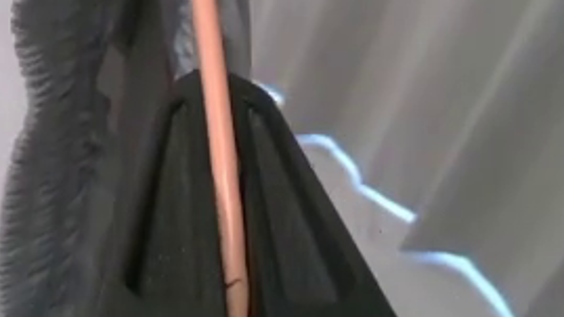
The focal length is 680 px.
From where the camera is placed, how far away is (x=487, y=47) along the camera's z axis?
1.322m

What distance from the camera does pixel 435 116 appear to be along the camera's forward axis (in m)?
1.451

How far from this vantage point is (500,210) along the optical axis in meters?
1.427

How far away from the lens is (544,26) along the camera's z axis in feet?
4.005

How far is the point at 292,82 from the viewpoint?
1.614m

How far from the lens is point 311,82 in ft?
5.251

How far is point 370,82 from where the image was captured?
1.550 meters

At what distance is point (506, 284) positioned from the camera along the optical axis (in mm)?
1478

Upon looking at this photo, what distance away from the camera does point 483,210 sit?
1449mm
